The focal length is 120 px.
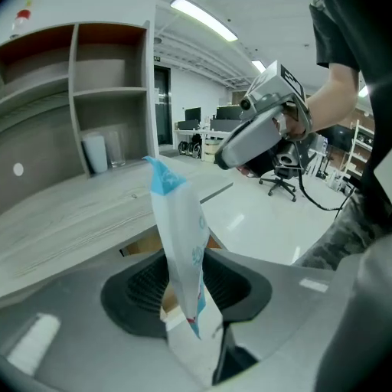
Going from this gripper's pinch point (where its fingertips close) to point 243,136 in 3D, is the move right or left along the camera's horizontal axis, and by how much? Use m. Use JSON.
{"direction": "right", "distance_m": 0.052}

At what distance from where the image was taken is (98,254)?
4.28 inches

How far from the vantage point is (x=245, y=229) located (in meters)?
1.134

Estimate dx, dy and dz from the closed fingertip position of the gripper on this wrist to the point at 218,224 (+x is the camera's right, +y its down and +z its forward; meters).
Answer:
(0.240, 0.251, 1.081)

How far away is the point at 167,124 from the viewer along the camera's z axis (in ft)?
9.830

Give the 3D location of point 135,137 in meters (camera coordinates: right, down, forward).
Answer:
(-0.273, -0.267, 0.445)

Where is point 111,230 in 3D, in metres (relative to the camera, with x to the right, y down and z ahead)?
(-0.124, 0.053, 0.141)

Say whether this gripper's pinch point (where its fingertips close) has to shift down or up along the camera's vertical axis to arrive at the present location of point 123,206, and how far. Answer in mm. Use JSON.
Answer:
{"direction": "up", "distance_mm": 31}

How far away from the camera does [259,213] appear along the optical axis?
1.335 m

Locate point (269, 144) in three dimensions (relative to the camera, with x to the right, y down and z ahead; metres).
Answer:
(0.083, -0.056, 0.112)

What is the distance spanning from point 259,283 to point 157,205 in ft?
0.251

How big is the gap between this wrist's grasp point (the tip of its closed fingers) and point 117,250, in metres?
0.108

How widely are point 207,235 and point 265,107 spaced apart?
185mm

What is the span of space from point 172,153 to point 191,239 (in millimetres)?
3529

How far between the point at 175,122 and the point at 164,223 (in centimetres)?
379.3

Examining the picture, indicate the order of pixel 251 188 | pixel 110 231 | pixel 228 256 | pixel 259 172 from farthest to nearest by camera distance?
1. pixel 251 188
2. pixel 259 172
3. pixel 110 231
4. pixel 228 256

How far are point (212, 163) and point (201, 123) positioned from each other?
1.102m

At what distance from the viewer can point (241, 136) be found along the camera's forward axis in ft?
0.362

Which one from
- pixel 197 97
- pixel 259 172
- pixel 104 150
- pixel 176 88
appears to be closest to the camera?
pixel 259 172

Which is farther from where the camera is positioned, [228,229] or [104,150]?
[228,229]

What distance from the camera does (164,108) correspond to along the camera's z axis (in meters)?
2.725

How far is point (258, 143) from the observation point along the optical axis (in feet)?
0.365

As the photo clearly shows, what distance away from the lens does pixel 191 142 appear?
10.816ft

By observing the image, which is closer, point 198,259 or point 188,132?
point 198,259

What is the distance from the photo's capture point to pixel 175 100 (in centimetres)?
274.2

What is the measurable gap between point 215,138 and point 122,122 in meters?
2.657

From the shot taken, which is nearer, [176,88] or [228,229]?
[228,229]
